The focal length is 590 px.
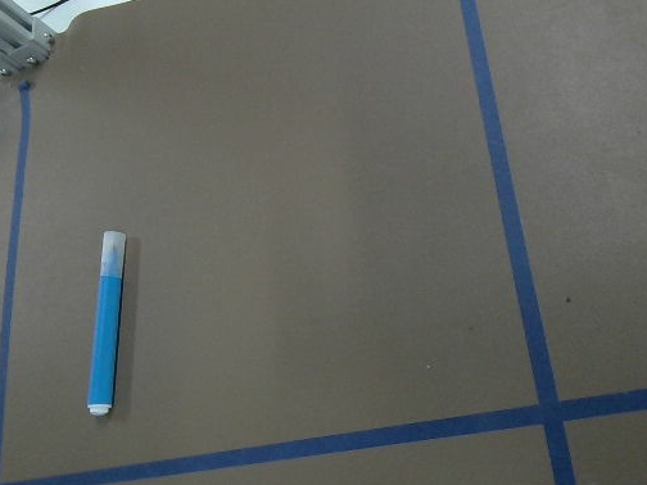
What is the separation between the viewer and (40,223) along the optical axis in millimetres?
506

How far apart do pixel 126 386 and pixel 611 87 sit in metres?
0.368

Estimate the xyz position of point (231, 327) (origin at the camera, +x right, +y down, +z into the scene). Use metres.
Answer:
(-0.061, 0.057, 0.397)

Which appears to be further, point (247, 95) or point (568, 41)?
point (247, 95)

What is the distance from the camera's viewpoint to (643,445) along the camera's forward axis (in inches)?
10.92

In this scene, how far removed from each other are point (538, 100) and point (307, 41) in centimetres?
18.1

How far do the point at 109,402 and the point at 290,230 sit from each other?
0.171 m

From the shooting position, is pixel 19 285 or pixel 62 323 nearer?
pixel 62 323

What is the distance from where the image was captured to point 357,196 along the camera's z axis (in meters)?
0.389

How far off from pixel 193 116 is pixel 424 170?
20.0cm

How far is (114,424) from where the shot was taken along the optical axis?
41.0cm

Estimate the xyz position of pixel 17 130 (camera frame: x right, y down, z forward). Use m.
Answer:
(-0.278, -0.102, 0.558)

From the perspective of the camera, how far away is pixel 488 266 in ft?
1.108

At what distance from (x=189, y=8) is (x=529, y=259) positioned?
36.0 centimetres

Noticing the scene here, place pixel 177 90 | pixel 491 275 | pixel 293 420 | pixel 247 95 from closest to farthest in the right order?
pixel 491 275, pixel 293 420, pixel 247 95, pixel 177 90

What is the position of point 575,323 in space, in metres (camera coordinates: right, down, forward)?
(0.135, 0.043, 0.308)

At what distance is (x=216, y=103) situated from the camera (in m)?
0.467

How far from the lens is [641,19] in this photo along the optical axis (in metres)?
0.347

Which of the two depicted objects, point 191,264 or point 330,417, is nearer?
point 330,417

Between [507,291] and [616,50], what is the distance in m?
0.160

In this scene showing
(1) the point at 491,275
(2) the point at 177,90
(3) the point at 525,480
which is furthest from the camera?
(2) the point at 177,90

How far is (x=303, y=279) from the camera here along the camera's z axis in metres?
0.386

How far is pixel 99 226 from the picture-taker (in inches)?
18.78
